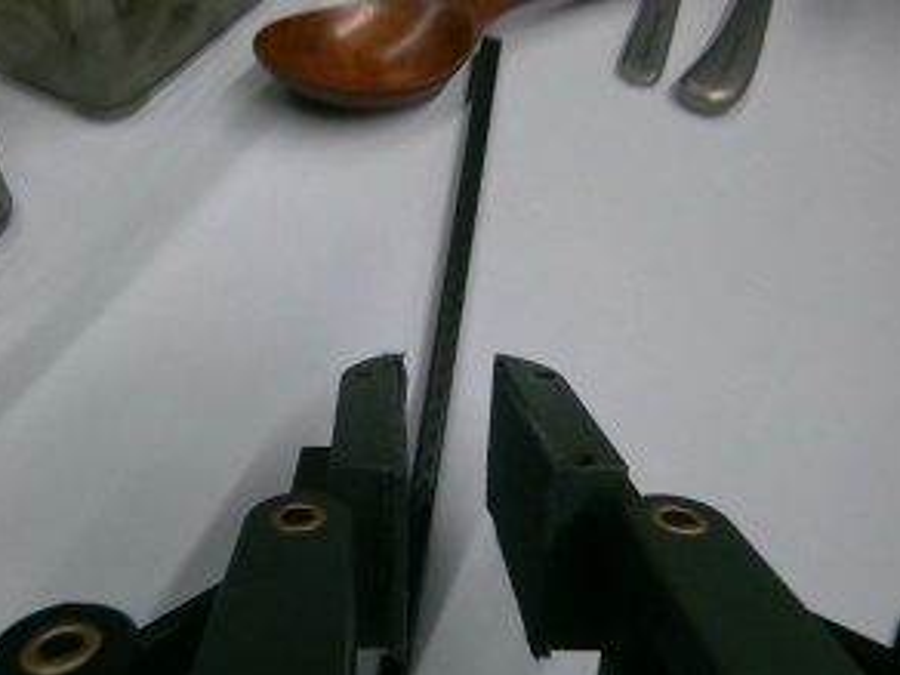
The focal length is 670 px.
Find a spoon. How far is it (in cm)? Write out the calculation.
Position in the image: (368, 53)
Edge pixels: (257, 53), (470, 53)
Span in the image = 470 - 257 = 213 px
Actual span: about 5.7 cm
Distance = focal length * actual span / span in the image = 670 * 5.7 / 213 = 17.9 cm
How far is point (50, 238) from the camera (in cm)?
14.8
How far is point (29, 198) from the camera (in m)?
0.153
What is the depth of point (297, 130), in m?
0.176
